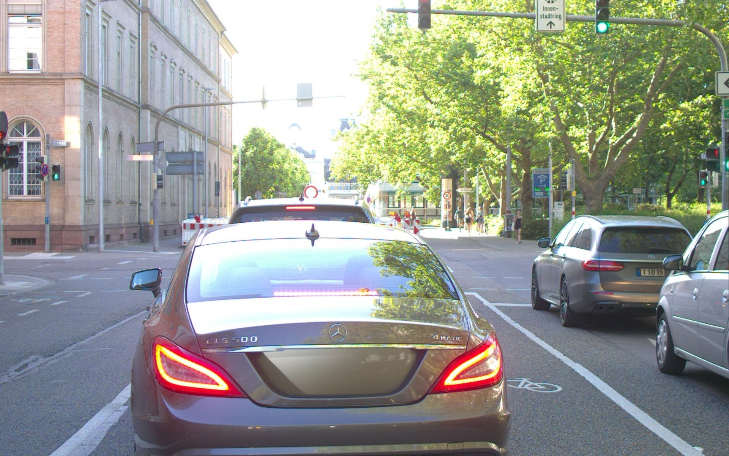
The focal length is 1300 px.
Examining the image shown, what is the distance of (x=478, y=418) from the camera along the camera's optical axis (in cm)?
576

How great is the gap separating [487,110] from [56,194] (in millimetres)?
27806

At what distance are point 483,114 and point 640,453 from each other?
62.3 metres

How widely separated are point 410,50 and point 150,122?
2000 centimetres

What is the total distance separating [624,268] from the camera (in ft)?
52.7

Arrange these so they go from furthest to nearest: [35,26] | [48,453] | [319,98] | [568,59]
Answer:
[568,59], [319,98], [35,26], [48,453]

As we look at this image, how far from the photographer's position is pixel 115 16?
159ft

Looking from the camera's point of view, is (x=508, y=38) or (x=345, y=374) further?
(x=508, y=38)

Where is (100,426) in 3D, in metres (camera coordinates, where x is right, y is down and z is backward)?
(-1.88, 1.44, -9.31)

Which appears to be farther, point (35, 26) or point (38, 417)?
point (35, 26)

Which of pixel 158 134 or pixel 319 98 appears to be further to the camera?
pixel 158 134

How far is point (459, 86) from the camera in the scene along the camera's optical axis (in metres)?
66.8

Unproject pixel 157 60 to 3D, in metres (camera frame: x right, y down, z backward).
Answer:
(-8.92, -7.04, -56.68)

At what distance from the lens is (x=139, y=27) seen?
54.0m

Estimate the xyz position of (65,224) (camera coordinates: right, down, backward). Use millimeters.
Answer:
(-10124, 43, -44381)

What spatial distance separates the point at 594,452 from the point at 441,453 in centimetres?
280

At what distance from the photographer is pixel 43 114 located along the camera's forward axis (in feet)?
145

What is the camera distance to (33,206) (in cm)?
4436

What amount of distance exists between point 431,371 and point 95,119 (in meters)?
40.2

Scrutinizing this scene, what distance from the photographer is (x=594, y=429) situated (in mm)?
9234

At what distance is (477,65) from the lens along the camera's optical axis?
218ft

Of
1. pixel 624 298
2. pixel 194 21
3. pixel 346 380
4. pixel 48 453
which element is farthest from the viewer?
pixel 194 21

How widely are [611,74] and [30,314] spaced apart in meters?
32.0
